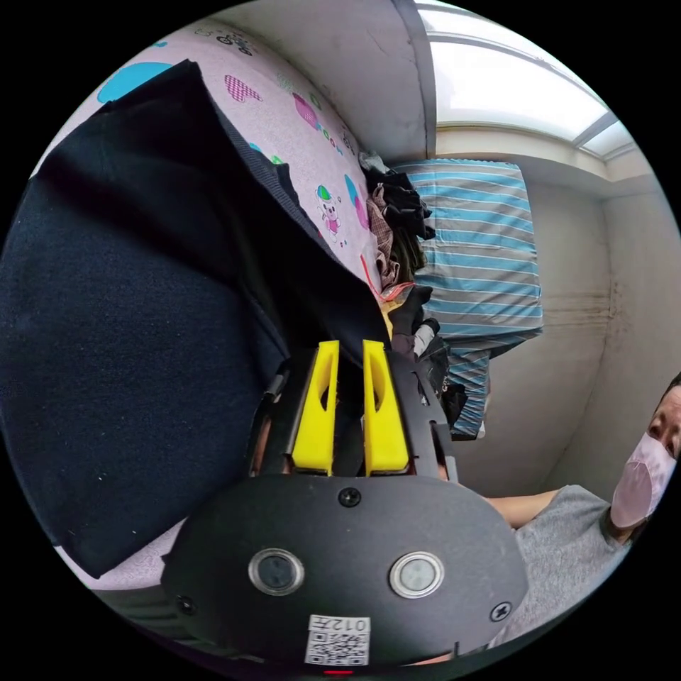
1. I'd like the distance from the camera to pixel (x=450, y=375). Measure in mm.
1669 millimetres
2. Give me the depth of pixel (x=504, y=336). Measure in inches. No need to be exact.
53 inches
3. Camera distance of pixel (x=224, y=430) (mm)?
172 millimetres
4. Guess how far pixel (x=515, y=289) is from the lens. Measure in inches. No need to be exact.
46 inches
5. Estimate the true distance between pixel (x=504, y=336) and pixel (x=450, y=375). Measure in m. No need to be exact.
0.59 metres
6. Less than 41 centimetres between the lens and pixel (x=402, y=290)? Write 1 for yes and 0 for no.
0
